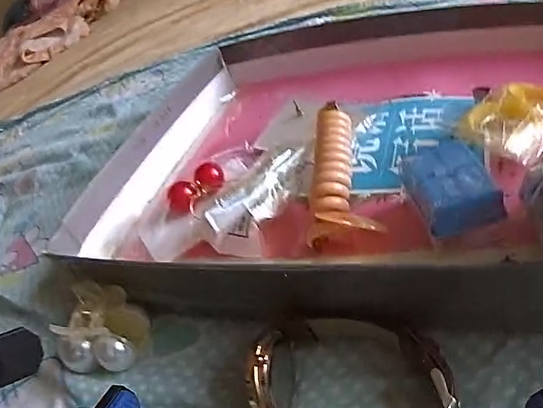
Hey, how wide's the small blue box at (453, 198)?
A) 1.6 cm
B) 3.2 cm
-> B
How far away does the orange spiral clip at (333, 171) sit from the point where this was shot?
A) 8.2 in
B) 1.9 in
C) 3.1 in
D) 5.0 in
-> A
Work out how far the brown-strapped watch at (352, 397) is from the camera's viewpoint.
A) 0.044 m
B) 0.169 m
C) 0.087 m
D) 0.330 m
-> B
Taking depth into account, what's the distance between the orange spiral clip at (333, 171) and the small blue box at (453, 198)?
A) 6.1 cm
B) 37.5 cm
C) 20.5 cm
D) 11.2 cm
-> A
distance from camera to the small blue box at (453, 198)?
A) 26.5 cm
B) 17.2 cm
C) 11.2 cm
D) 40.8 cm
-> B
